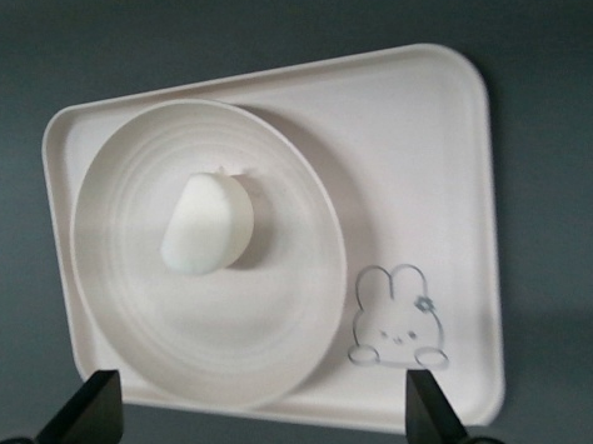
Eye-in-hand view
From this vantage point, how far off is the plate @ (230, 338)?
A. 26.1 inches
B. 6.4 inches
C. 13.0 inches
C
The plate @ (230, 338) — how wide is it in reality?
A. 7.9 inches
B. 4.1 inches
A
